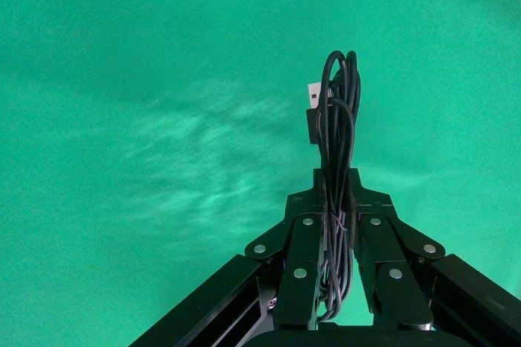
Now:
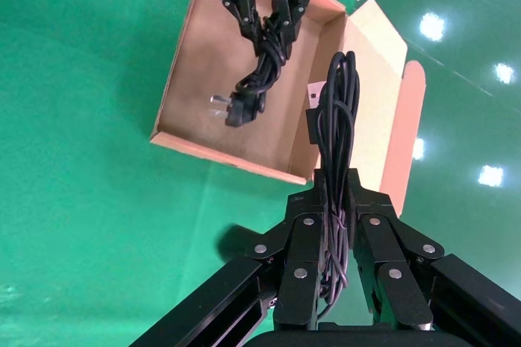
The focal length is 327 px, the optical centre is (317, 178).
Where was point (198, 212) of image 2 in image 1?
[453, 37]
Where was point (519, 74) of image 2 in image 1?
out of view
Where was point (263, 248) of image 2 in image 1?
on the gripper
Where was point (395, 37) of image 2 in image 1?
out of view
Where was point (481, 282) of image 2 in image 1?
on the gripper
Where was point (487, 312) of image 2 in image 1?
on the gripper
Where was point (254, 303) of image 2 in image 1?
on the gripper
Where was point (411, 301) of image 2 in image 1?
on the gripper
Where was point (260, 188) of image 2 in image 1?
out of view
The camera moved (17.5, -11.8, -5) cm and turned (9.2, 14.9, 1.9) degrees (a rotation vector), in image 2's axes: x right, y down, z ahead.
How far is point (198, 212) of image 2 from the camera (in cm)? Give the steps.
Match in image 1: (453, 37)
Lens distortion: small
With the camera's turn undone = (453, 37) rotated by (-9.2, -14.9, -1.9) degrees = (353, 100)
Shift in x = 353 − 198 = 155 px
Pixels from centre = 353 − 317 = 36 px
Depth = (focal length × move right − pixels from centre × move ahead) / shift = (327 × 17.5 − 36 × (-5)) / 155 = (5722.5 − (-180)) / 155 = 5902.5 / 155 = 38.1 cm
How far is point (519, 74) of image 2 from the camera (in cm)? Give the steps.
Match in image 1: out of view, so can't triangulate
Depth ≈ 75.6 cm
